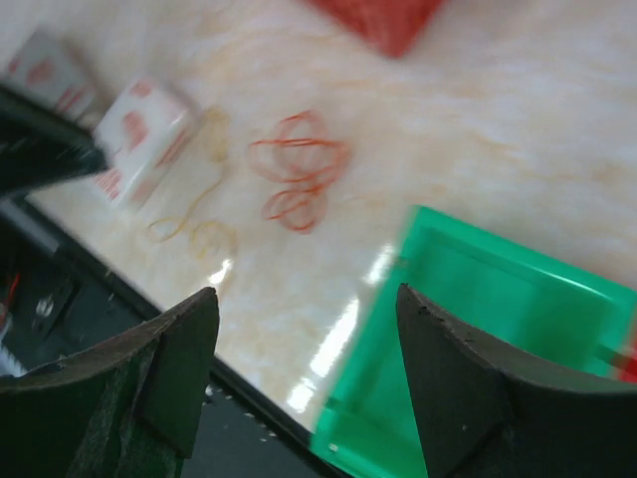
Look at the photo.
What's the camera's distance to the point at <431, 412>?
1. 5.0 centimetres
2. 10.8 centimetres
2
Say the depth of the point at <163, 341>.
1. 9.2 centimetres
2. 4.3 centimetres
3. 2.1 centimetres
1
Please identify which of the point at <556, 111> and the point at <564, 454> is nearest the camera.
1. the point at <556, 111>
2. the point at <564, 454>
2
Estimate how far from the lens the point at <361, 437> is.
1. 67.8 centimetres
2. 16.6 centimetres
3. 26.5 centimetres
4. 42.4 centimetres
3
which is nearer, the point at <111, 87> or the point at <475, 220>
1. the point at <475, 220>
2. the point at <111, 87>
1
I'd like to know the distance between the point at <556, 111> and the point at <111, 87>.
1. 39.8 centimetres
2. 19.1 centimetres
1
need distance the point at <431, 412> to the point at <361, 437>
1. 17.9 centimetres
2. 44.8 centimetres
3. 11.3 centimetres
4. 28.4 centimetres
1
